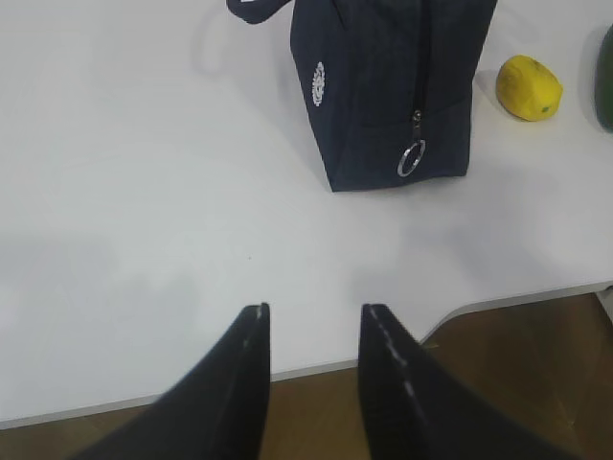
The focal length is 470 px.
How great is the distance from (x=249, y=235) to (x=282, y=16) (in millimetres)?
301

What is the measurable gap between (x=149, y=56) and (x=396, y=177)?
0.311 m

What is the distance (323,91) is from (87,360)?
261 millimetres

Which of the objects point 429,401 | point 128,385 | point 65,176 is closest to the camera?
point 429,401

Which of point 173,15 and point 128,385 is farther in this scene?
point 173,15

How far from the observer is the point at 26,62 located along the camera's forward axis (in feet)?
1.662

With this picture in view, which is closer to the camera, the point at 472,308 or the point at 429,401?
the point at 429,401

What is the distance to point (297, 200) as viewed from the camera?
400 millimetres

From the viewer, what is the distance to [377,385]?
97 millimetres

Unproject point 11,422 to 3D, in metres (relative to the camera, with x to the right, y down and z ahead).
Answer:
(-0.188, 0.133, 0.302)

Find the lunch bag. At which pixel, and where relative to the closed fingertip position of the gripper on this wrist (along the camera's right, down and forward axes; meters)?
(388, 86), offset (0.051, -0.119, 0.190)

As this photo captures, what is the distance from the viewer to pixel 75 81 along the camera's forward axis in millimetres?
489

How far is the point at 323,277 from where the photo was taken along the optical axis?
359 millimetres

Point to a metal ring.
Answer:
(411, 159)

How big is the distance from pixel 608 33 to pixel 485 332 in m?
0.627

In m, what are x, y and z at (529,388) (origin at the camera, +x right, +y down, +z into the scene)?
(0.421, 0.330, 0.899)

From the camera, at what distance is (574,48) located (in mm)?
510

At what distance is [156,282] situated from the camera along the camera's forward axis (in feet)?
1.173

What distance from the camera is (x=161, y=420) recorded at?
2.73 inches
